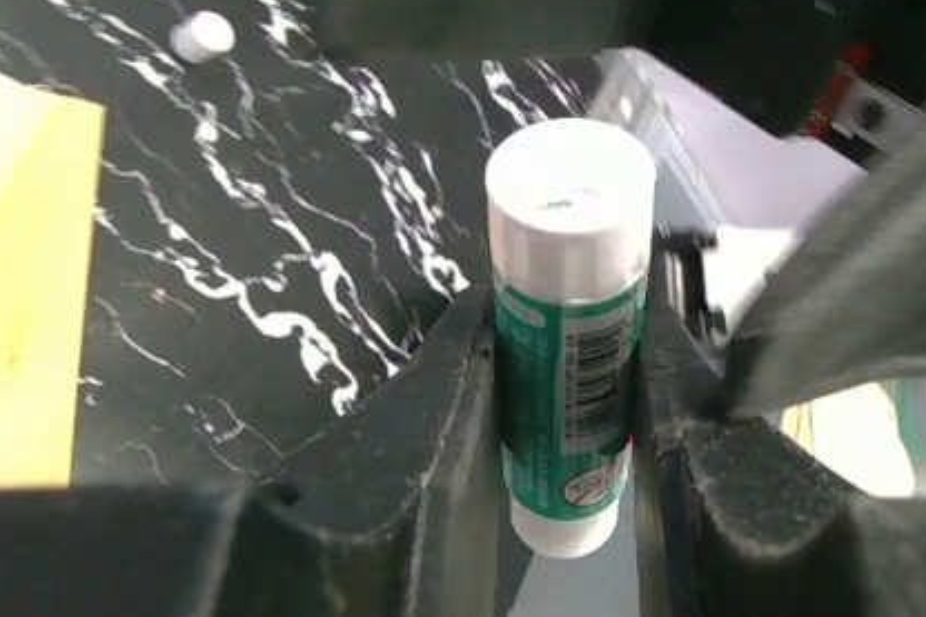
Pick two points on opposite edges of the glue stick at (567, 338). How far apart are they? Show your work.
Real size ≈ 1.8 cm
Endpoints: (495, 338), (639, 338)
Size in the image = 639 − 495 = 144 px
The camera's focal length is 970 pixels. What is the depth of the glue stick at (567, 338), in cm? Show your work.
Depth = focal length × real size / size in the image = 970 × 1.8 / 144 = 12.1 cm
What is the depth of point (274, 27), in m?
0.538
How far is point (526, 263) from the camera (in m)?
0.107
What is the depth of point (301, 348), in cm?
50.1
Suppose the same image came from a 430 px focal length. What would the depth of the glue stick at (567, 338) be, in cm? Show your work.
Depth = focal length × real size / size in the image = 430 × 1.8 / 144 = 5.4 cm
